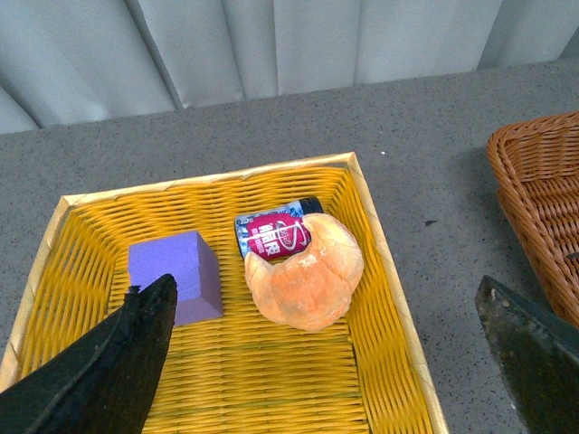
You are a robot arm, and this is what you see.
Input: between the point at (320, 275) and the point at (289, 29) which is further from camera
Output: the point at (289, 29)
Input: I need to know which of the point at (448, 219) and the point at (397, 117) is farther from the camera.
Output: the point at (397, 117)
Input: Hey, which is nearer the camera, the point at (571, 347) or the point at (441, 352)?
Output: the point at (571, 347)
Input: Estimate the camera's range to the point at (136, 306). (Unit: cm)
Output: 8.3 centimeters
